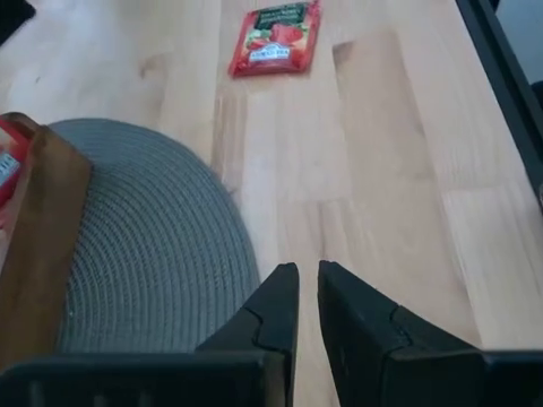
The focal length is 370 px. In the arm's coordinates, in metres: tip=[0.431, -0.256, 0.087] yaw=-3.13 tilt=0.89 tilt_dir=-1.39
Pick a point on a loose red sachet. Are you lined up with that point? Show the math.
Loose red sachet: pixel (277, 40)
Where the gripper would land, going straight down: (329, 332)
Error right in the picture ≈ -0.020 m
Error up in the picture ≈ 0.221 m
Picture right, in the arm's axes = (cos(yaw), sin(yaw)) = (cos(-3.13), sin(-3.13)) = (-1.000, -0.012)
Picture up, in the arm's axes = (-sin(yaw), cos(yaw)) = (0.012, -1.000)
Move = error right * picture right + error up * picture up = -0.020 * (-1.000, -0.012) + 0.221 * (0.012, -1.000) = (0.023, -0.221) m
New position = tip + move = (0.431, -0.256) + (0.023, -0.221) = (0.454, -0.477) m
Distance to move = sqrt(0.023^2 + (-0.221)^2) = 0.222 m
Lined up (within 0.02 m)? 0.222 >= 0.02, so no
